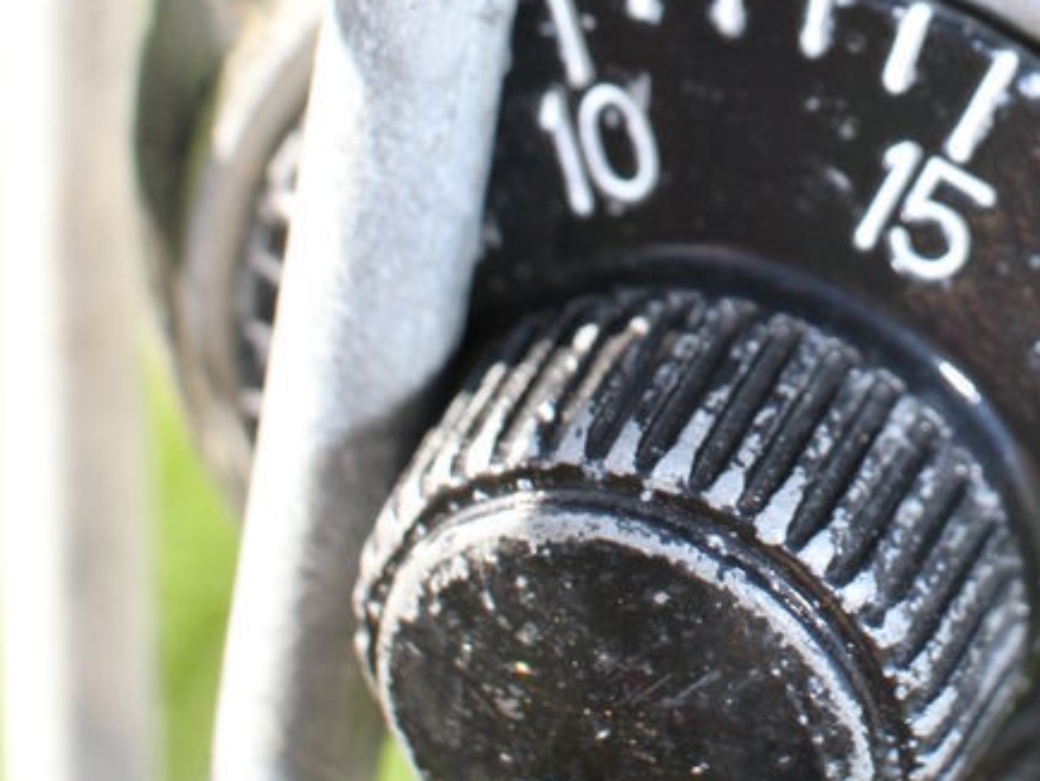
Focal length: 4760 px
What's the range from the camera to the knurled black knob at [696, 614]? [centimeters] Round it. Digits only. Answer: 13
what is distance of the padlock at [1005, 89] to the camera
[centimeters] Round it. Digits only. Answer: 14
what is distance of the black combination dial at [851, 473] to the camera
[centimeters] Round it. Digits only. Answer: 14
